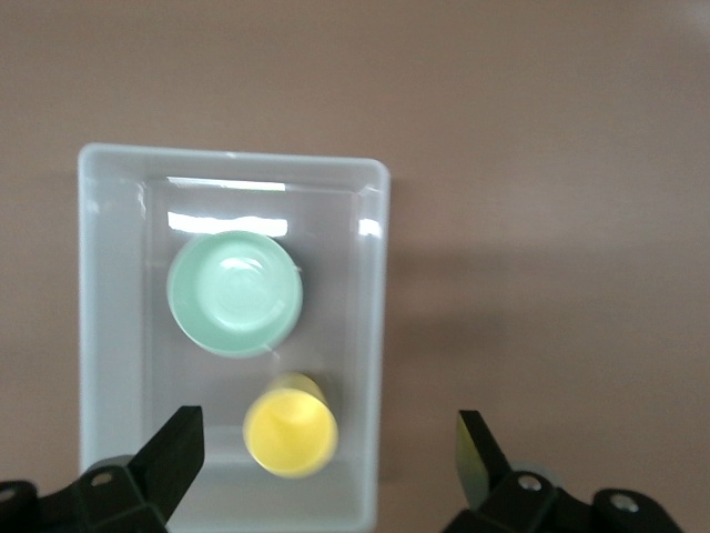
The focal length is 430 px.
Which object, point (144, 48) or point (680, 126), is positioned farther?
point (680, 126)

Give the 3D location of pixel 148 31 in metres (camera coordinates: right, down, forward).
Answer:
(-0.208, -0.236, 0.421)

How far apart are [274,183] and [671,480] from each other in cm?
57.8

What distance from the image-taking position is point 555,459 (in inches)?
19.44

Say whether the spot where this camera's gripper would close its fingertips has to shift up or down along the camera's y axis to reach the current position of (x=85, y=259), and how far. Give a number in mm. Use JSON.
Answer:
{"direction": "up", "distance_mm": 72}

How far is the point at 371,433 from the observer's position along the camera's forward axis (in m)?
0.370

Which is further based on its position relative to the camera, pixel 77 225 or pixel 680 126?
pixel 680 126

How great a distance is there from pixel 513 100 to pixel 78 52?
44.4 centimetres

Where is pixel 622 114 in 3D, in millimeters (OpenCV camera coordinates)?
(295, -174, 476)

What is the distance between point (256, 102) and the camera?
435 mm

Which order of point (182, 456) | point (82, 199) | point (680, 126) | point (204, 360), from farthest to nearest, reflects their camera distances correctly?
1. point (680, 126)
2. point (204, 360)
3. point (82, 199)
4. point (182, 456)

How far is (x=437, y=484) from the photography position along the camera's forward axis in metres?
0.483

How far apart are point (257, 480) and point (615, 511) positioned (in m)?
0.407

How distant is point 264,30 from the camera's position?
1.416ft

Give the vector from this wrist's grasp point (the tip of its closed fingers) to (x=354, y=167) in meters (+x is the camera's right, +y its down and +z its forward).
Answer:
(0.007, -0.149, 0.196)

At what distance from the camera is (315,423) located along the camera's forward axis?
41.8 cm

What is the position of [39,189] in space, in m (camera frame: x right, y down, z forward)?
(-0.314, -0.081, 0.420)

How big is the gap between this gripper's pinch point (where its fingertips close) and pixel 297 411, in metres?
0.288

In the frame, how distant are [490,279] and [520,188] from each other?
0.344 ft

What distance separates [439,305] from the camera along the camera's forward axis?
0.469 metres

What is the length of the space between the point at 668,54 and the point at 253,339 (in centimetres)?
55.1

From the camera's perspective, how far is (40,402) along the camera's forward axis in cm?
43.3

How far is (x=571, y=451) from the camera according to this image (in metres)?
0.495

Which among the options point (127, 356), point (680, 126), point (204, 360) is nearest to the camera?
point (127, 356)

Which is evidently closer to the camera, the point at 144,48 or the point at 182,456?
the point at 182,456

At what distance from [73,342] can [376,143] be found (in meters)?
0.371

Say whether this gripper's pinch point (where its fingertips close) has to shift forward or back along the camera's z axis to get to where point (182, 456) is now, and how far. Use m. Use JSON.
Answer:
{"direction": "back", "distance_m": 0.031}
